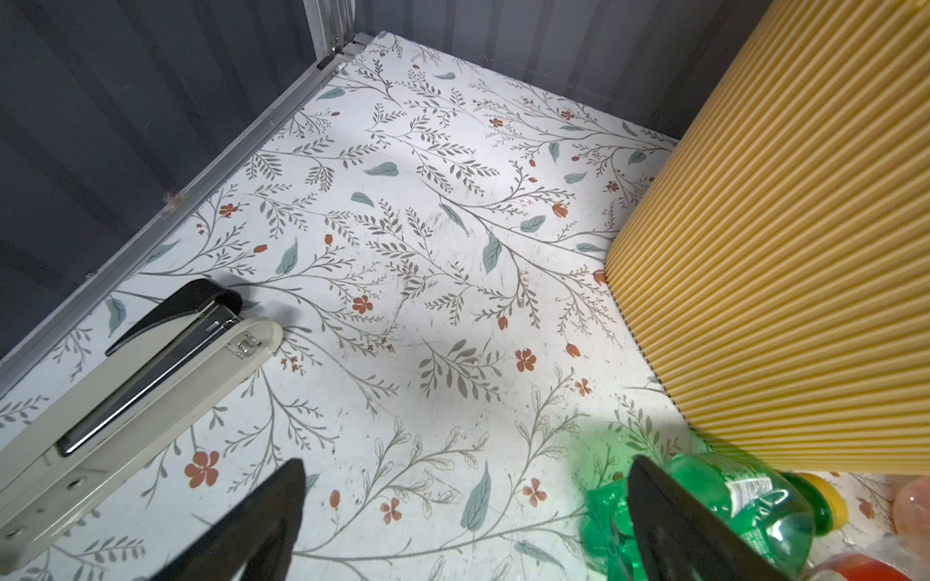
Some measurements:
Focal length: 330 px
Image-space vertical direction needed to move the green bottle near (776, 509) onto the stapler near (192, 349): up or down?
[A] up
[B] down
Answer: A
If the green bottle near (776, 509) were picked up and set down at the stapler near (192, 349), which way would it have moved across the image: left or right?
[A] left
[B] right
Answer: A
